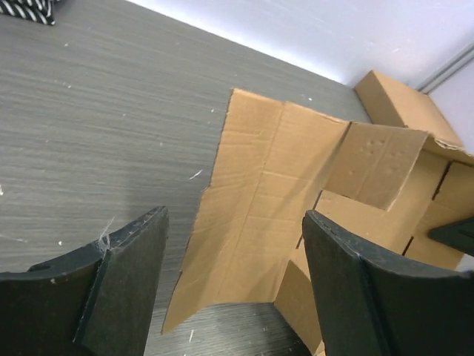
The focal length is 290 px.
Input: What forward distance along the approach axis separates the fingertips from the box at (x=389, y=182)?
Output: 1.5 in more.
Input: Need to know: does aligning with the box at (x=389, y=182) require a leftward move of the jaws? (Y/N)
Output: N
